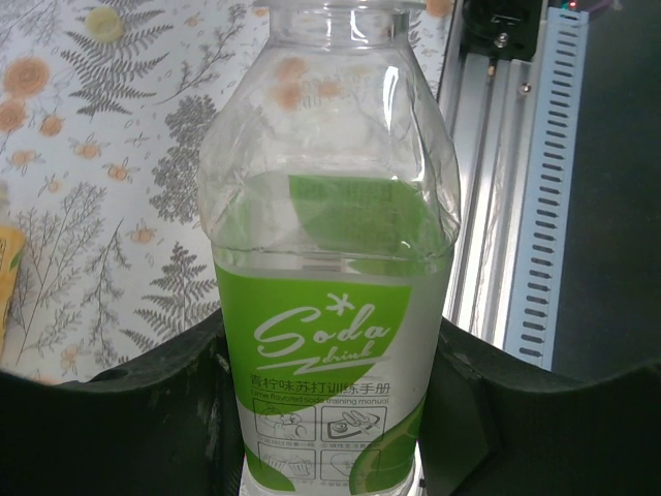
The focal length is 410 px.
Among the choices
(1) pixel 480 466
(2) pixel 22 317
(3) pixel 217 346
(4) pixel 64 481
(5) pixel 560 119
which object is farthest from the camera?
(5) pixel 560 119

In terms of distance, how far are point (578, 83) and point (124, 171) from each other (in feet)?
1.40

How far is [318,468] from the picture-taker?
0.340ft

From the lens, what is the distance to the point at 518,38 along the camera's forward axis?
0.38 m

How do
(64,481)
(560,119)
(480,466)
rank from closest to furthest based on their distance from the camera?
(64,481), (480,466), (560,119)

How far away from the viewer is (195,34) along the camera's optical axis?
0.38 m

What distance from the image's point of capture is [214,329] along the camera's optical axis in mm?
99

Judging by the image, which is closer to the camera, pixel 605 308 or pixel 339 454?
pixel 339 454

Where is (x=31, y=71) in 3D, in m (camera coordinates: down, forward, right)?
(-0.163, 0.369, -0.272)

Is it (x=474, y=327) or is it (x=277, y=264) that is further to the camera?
(x=474, y=327)

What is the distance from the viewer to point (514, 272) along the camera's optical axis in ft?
1.12

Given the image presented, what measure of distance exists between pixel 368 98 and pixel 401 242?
2.7 centimetres

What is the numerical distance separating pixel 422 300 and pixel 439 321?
0.044ft

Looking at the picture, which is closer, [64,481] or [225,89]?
[64,481]

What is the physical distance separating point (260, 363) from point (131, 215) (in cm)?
30.0

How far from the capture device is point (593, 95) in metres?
0.38

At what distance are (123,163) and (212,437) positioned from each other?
32.7 cm

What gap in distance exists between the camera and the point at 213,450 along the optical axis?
0.09 meters

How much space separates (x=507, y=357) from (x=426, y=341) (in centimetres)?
1.7

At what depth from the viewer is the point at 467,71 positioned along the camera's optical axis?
1.249ft

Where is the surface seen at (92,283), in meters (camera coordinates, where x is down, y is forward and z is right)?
(0.029, 0.330, -0.192)

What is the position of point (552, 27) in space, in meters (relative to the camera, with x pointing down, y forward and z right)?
(-0.217, 0.393, 0.221)

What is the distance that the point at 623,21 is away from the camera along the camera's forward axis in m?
0.40
